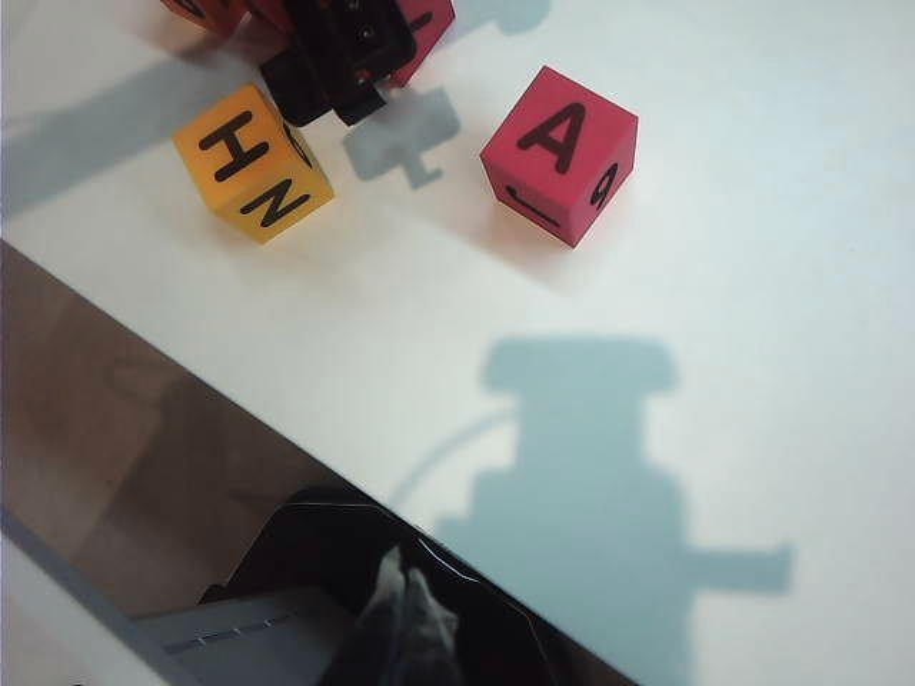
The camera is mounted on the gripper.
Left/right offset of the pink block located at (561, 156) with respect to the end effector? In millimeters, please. Right by 46 millimeters.
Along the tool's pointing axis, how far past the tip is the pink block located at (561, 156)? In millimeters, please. ~223 millimeters.
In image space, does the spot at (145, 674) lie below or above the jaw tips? Below.
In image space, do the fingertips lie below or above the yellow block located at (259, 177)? Below.
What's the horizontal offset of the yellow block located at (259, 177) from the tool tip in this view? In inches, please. Left by 3.7 inches.
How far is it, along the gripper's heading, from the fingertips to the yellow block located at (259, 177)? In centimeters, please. ~24.4 centimeters.
